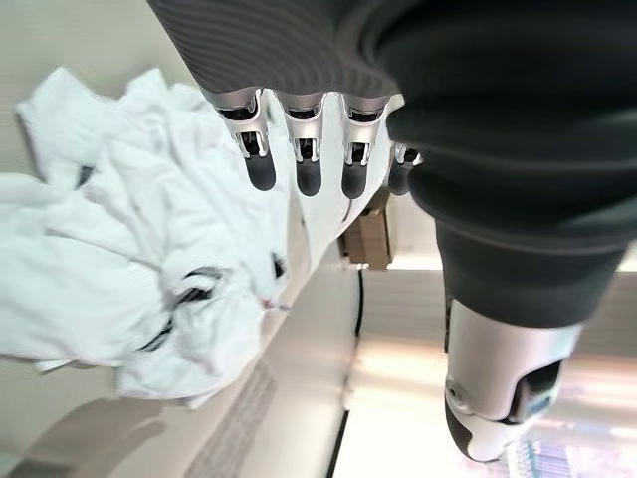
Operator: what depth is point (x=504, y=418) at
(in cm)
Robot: The camera is 7.3 centimeters from point (x=504, y=418).
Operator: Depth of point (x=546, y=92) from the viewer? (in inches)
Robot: 1.7 inches.
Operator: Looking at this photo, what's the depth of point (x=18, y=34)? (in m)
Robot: 0.221 meters from the camera.
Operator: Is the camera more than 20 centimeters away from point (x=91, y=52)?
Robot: Yes.
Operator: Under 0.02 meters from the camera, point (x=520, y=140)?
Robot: No.
